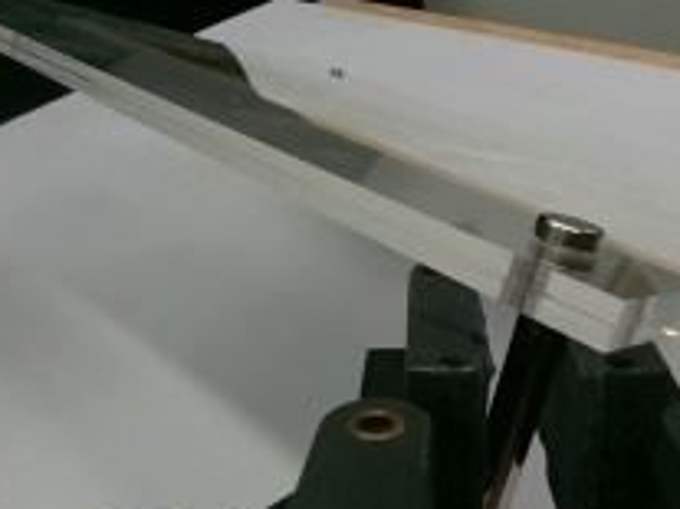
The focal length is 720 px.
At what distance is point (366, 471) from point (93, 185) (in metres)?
0.428

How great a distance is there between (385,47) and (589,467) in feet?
1.653

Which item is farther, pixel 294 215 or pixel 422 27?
pixel 422 27

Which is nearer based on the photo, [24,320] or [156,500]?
[156,500]

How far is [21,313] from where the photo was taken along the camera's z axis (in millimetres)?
365

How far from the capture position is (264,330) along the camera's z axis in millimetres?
317

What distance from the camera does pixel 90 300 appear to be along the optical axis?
36.1 centimetres

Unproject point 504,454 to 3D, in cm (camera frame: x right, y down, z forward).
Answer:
(2.0, 2.4, 8.4)

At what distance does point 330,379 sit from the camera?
11.17 inches

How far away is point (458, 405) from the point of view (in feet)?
0.247

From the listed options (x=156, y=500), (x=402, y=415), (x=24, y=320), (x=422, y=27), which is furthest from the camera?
(x=422, y=27)

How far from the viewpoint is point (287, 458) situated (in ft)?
0.846

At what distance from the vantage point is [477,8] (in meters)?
1.613

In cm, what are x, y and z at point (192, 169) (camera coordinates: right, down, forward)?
(-8.7, -5.1, 44.9)

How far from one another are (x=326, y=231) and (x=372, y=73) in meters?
0.184

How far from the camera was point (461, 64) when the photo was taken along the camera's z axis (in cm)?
49.2

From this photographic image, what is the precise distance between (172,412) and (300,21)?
0.424 metres

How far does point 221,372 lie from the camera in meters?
0.301

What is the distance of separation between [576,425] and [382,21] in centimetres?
55.2

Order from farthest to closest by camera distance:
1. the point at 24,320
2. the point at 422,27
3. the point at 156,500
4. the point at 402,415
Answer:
the point at 422,27 → the point at 24,320 → the point at 156,500 → the point at 402,415

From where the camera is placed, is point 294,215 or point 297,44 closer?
point 294,215

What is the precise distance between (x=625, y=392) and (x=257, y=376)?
0.770 ft

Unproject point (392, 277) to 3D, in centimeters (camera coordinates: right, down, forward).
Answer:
(2.5, 1.0, 32.5)
